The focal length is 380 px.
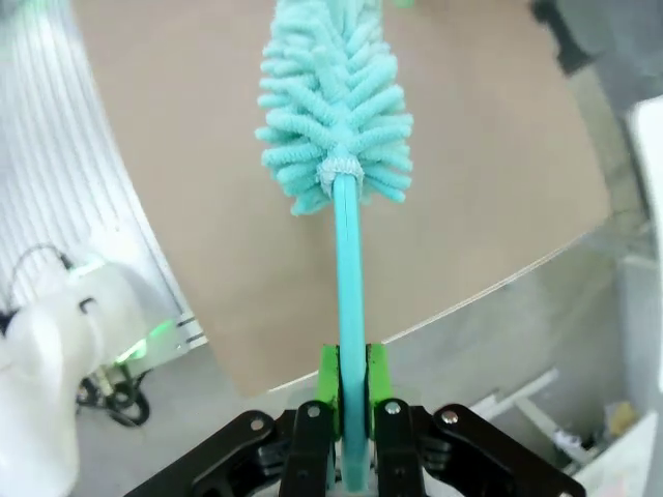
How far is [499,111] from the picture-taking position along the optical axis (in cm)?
40.4

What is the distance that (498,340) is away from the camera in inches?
52.34

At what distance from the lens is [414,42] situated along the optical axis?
397 millimetres

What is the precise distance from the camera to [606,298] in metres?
1.28

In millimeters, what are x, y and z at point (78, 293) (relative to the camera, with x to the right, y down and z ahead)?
(-312, 45, 418)

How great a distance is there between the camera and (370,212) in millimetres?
429

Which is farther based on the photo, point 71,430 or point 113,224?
point 113,224

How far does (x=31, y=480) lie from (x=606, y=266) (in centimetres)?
179.6

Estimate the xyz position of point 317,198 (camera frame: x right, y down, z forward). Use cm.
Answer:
(-0.1, -2.6, 16.3)

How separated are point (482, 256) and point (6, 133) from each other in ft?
2.88

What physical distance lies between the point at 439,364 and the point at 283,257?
3.661 feet

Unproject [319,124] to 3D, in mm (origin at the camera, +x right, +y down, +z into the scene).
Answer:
(0, -55, 148)

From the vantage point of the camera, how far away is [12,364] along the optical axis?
251 mm

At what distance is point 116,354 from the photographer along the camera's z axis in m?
0.41

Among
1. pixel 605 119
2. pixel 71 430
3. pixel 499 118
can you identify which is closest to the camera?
pixel 71 430

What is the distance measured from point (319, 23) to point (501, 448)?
18.0 centimetres

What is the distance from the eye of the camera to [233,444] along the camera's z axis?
90 millimetres

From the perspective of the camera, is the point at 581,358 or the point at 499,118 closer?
the point at 499,118

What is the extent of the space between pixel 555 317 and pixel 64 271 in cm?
160.4

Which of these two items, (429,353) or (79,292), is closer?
(79,292)

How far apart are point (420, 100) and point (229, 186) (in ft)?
0.81

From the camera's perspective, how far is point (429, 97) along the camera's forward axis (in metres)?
0.41

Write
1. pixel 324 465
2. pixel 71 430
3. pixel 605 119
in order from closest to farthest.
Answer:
pixel 324 465, pixel 71 430, pixel 605 119
